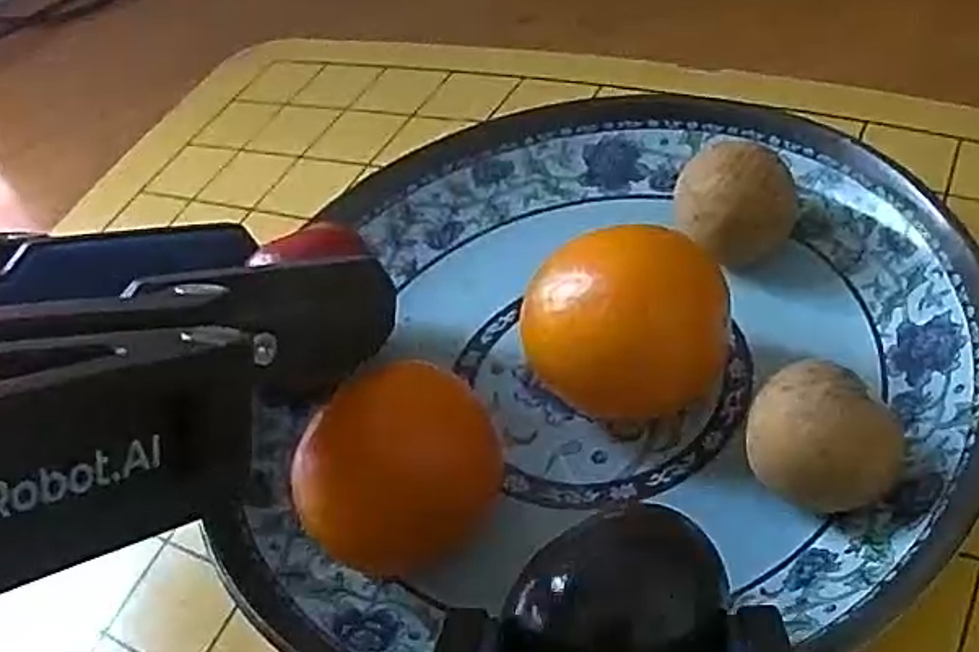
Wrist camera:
If the fingers spread to 6 centimeters, is the small brown fruit @ column 820, row 436 too wide for them? No.
From the small brown fruit @ column 820, row 436, is the blue-patterned fruit plate @ column 882, row 290 down or up in the frame? Up.
